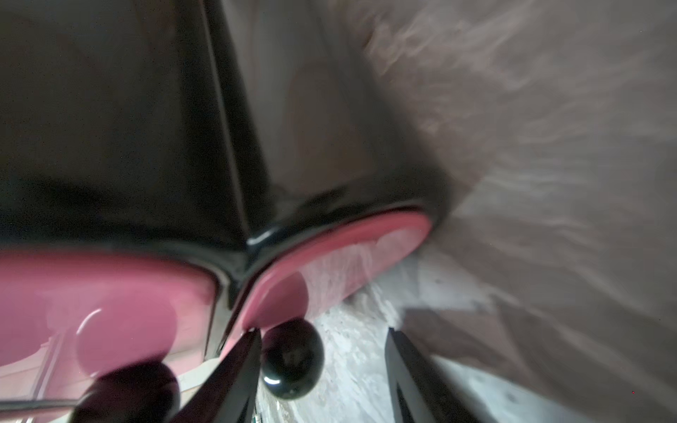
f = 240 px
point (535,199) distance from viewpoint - 57 millimetres
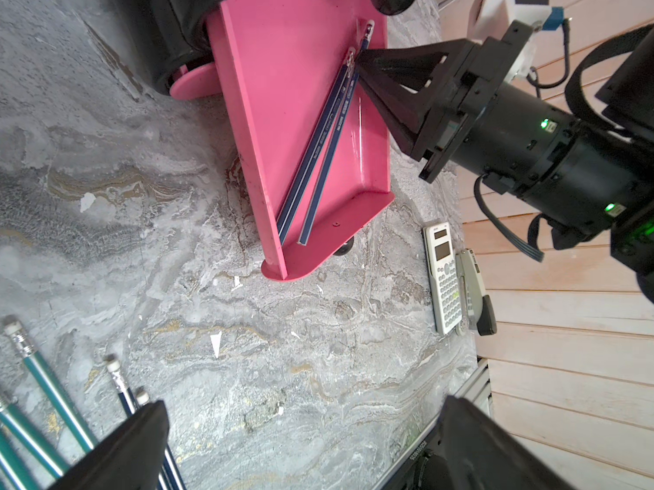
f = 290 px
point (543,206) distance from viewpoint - 212 millimetres
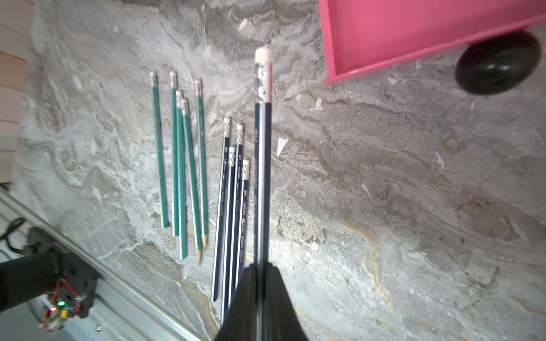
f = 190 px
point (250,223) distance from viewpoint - 198 millimetres
